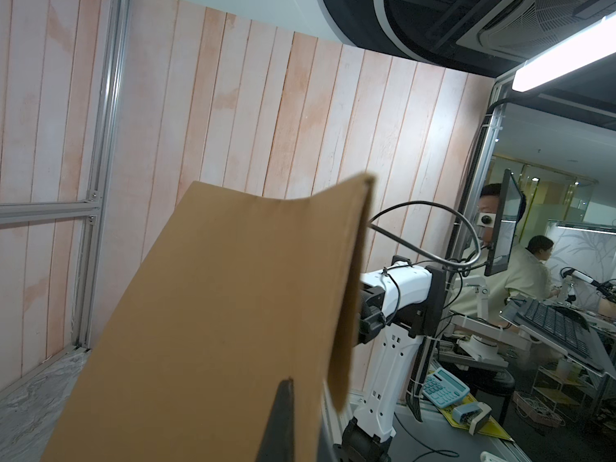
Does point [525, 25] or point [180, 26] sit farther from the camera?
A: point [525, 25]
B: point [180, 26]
A: point [525, 25]
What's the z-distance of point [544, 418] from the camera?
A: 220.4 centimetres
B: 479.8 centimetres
A: 220.4 centimetres
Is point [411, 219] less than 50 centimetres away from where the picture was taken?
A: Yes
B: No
B: No
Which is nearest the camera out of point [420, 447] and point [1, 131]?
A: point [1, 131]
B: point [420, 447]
A: point [1, 131]
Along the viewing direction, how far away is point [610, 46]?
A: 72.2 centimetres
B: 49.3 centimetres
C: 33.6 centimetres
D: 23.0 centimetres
B: 49.3 centimetres
